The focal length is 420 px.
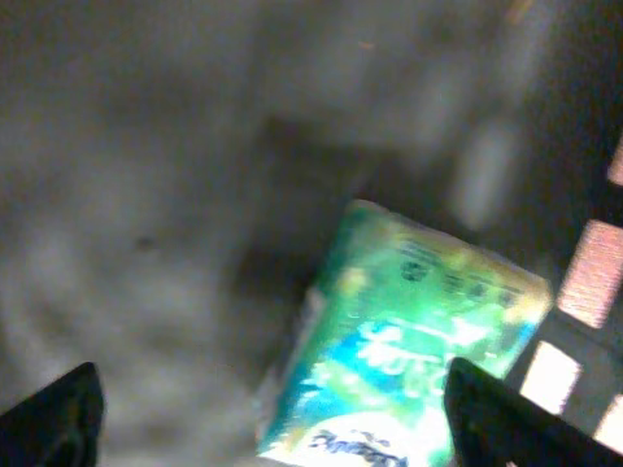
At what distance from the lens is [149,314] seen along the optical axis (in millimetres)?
123

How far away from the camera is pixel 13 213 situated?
107mm

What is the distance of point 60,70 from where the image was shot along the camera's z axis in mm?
100

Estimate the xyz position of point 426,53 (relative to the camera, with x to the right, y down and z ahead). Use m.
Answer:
(0.030, -0.048, 0.116)

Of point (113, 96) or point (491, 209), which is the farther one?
point (491, 209)

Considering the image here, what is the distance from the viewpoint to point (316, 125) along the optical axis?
0.379 feet

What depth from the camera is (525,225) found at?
132mm

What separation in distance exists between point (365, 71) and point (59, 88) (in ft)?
0.259

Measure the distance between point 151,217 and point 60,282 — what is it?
3.3cm

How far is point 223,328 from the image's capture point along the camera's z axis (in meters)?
0.128

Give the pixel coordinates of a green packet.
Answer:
(405, 343)

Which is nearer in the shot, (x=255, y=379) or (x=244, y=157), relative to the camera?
(x=244, y=157)

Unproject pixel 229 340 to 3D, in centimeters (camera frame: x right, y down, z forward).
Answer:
(-2.6, 3.4, 13.0)

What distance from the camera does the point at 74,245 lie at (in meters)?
0.113

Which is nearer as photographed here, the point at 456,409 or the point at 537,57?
the point at 456,409

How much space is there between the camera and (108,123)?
0.105 m

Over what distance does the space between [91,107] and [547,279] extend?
0.439ft

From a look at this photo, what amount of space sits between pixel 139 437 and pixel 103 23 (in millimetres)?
126
